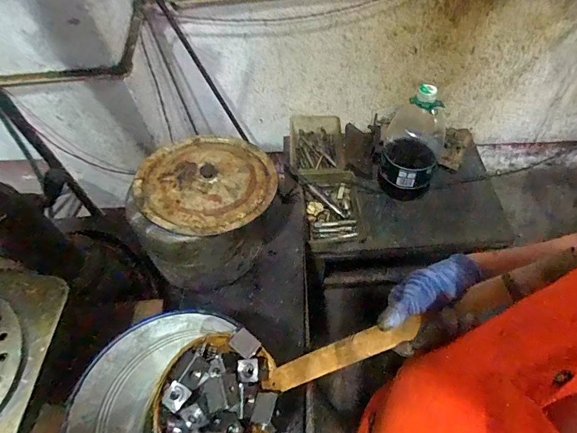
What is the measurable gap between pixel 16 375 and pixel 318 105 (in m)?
1.183

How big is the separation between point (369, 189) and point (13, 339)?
0.929 metres

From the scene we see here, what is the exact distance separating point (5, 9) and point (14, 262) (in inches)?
24.24

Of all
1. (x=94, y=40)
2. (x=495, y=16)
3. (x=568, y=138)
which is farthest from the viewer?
(x=568, y=138)

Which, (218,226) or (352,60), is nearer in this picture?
(218,226)

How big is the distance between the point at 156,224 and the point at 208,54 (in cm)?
77.6

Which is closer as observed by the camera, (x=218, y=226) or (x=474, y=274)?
(x=474, y=274)

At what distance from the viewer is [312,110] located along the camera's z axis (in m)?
1.399

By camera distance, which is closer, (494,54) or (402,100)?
(494,54)

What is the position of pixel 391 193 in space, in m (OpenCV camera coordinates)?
(0.347, -0.079, 1.178)

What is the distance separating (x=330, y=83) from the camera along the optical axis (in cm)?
129.9

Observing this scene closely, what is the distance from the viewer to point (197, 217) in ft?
2.173

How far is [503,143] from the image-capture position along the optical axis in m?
1.582

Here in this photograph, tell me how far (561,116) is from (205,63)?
1502 millimetres

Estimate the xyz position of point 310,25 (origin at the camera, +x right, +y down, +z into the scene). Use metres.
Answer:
(0.073, -0.595, 1.114)

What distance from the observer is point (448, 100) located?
1373 millimetres

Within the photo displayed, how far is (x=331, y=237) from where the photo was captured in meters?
1.045

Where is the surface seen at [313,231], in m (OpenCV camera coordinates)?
(0.079, 0.042, 1.068)

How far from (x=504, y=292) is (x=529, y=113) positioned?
1474mm

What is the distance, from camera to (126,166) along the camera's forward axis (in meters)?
1.254

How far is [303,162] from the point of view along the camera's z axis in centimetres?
119.1

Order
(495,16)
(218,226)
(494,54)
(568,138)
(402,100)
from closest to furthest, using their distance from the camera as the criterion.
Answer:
(218,226) → (495,16) → (494,54) → (402,100) → (568,138)

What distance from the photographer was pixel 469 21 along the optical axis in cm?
110.1
